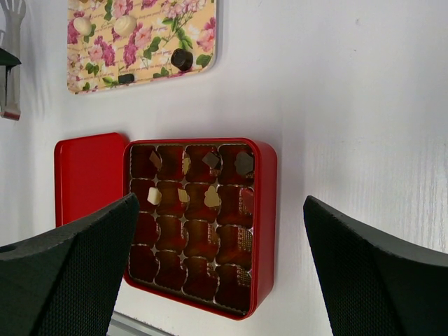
Query: Would a line sliding down from the top of the photo reach the dark brown gridded insert before the lid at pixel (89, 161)?
Result: no
Query: Is the lid lost if only the right half of the frame is kept?
Result: yes
Query: Suppose the lens faces north horizontally: is the lid more to the west or east of the image centre?
Result: west
Query: With depth measured from the camera, does `depth(the lid) > depth(the dark brown gridded insert)` hold?
Result: yes
Query: Pulled directly away from the camera, would the lid lead the way ahead of the dark brown gridded insert?
Result: yes
